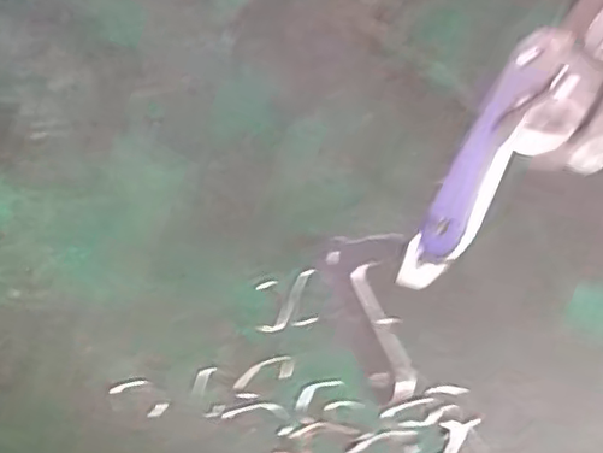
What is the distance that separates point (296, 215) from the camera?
1.577 ft

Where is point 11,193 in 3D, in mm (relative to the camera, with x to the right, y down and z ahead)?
(-183, -21, 470)

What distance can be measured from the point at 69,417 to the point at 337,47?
291 mm

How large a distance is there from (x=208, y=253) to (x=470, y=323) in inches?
6.53

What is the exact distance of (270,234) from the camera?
47.7 centimetres

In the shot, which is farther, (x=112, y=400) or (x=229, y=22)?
(x=229, y=22)

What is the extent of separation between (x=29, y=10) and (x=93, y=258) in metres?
0.17

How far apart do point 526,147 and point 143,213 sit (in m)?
0.34

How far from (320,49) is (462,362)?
22.1cm

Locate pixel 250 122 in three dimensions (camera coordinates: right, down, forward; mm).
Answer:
(-33, -68, 490)

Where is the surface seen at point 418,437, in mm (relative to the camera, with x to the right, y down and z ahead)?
(69, 125, 451)

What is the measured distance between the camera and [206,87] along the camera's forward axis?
0.49 m

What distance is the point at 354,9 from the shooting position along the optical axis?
51.3 centimetres

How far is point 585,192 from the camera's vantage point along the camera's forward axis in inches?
19.01

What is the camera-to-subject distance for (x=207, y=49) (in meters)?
0.50

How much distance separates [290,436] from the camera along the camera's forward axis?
446mm

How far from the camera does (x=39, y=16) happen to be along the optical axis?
0.50m

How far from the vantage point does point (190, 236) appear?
474mm

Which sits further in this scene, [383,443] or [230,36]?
[230,36]

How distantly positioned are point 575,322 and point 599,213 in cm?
7.0
